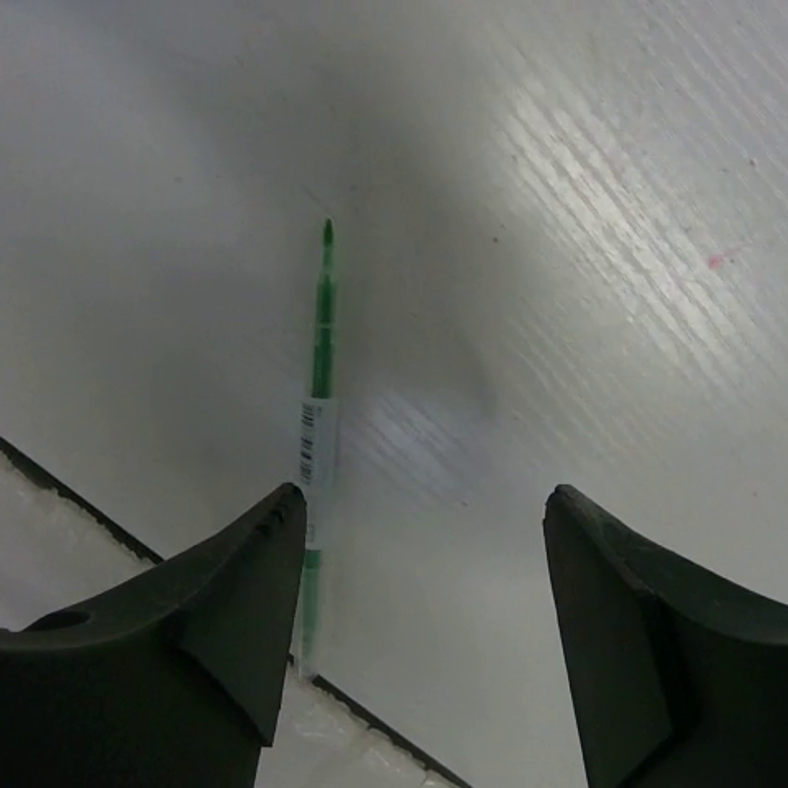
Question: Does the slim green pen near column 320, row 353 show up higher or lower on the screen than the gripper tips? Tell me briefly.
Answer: The slim green pen near column 320, row 353 is higher in the photo.

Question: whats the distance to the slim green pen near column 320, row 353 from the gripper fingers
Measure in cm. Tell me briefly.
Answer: It measures 5.1 cm.

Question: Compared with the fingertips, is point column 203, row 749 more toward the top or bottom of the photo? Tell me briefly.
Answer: Point column 203, row 749 is nearer the bottom of the photo than the fingertips.

